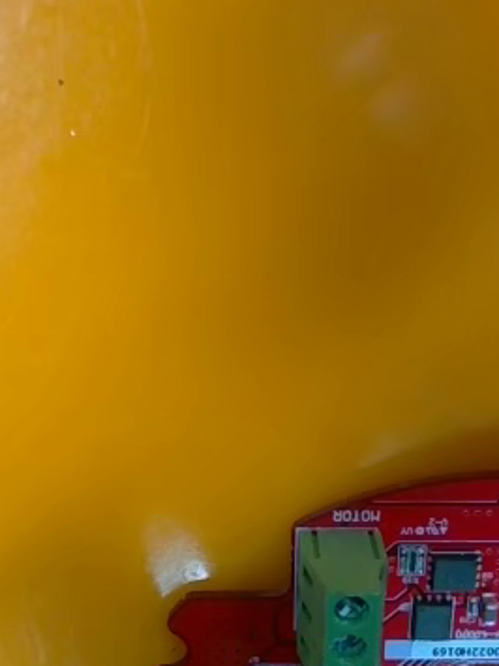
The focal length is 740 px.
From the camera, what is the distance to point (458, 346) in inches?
3.50

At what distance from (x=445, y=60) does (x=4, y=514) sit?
71 mm

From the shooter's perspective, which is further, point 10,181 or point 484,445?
point 484,445

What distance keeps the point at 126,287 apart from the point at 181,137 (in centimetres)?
1.7

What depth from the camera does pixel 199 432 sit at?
88 millimetres

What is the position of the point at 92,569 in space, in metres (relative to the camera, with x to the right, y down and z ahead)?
(-0.020, 0.030, 0.092)

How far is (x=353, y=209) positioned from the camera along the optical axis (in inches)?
3.18

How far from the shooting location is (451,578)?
0.095m

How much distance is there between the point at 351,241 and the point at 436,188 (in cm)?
1.1

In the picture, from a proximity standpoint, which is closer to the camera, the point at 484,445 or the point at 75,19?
the point at 75,19

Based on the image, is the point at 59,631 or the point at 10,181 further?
the point at 59,631

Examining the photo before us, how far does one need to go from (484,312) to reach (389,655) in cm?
4.8

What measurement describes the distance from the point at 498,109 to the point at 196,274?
0.119 ft

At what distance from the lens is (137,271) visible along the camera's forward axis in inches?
3.12

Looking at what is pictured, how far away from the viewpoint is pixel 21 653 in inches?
3.75

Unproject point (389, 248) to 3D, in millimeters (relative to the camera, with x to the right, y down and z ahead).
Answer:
(16, -9, 83)

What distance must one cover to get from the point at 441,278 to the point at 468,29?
2.6 centimetres

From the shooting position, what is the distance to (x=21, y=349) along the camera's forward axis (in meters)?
0.080

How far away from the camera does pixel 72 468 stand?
86mm

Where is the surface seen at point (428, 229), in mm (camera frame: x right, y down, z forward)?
(20, -11, 83)

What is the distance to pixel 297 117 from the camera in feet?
0.250
